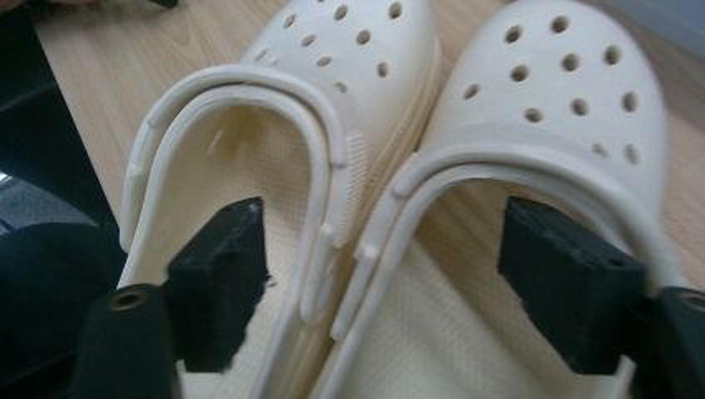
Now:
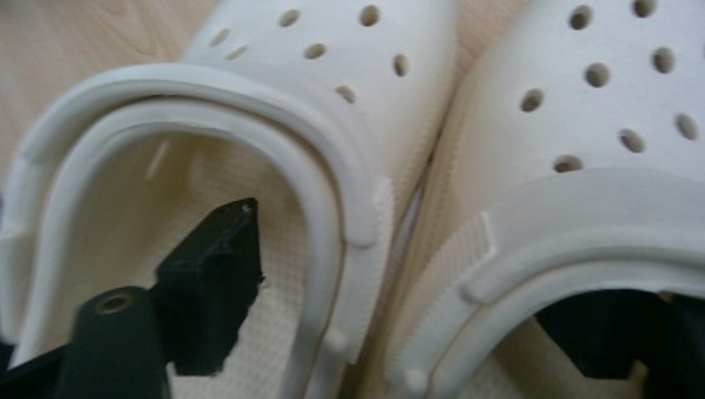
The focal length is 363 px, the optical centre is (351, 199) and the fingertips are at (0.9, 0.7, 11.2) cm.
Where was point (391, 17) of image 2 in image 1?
[379, 38]
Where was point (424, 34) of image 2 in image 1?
[404, 49]
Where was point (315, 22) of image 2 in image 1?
[325, 42]
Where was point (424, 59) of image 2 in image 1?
[401, 65]
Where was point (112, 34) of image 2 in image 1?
[179, 58]
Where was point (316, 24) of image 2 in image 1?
[326, 43]
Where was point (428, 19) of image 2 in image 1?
[407, 39]
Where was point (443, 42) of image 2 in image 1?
[417, 54]
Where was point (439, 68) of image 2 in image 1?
[417, 74]
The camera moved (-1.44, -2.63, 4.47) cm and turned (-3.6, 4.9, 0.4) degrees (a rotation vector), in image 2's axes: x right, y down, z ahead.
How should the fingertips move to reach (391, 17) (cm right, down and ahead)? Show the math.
In image 1: (379, 38)
Lens distortion: small
With the camera's turn undone = (379, 38) rotated by (3.6, -4.9, -0.4) degrees = (347, 10)
Parallax in x = 347 − 391 = -44 px
Pixels from centre = 347 − 351 = -4 px
Depth = (focal length × move right − pixels from centre × move ahead) / parallax = (363 × (-1.44) − (-4) × 4.47) / (-44) = (-522.72 − (-17.88)) / (-44) = -504.84 / (-44) = 11.5 cm
Right of the camera = (x − centre x) × depth / focal length = (391 − 351) × 11.5 / 363 = 1.3 cm
Down from the camera = (y − centre y) × depth / focal length = (17 − 199) × 11.5 / 363 = -5.8 cm
Offset = (right, down, depth) − fingertips = (1.3, -5.8, 11.5) − (0.9, 0.7, 11.2) = (0.4, -6.5, 0.3) cm
If I closed now, would that point be between the fingertips? no
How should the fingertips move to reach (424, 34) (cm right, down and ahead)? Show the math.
In image 1: (404, 49)
Lens distortion: small
With the camera's turn undone = (404, 49) rotated by (3.6, -4.9, -0.4) degrees = (373, 23)
Parallax in x = 373 − 424 = -51 px
Pixels from centre = 373 − 351 = 22 px
Depth = (focal length × move right − pixels from centre × move ahead) / parallax = (363 × (-1.44) − 22 × 4.47) / (-51) = (-522.72 − 98.34) / (-51) = -621.06 / (-51) = 12.2 cm
Right of the camera = (x − centre x) × depth / focal length = (424 − 351) × 12.2 / 363 = 2.5 cm
Down from the camera = (y − centre y) × depth / focal length = (34 − 199) × 12.2 / 363 = -5.5 cm
Offset = (right, down, depth) − fingertips = (2.5, -5.5, 12.2) − (0.9, 0.7, 11.2) = (1.6, -6.2, 1.0) cm
If I closed now, would that point be between the fingertips? no
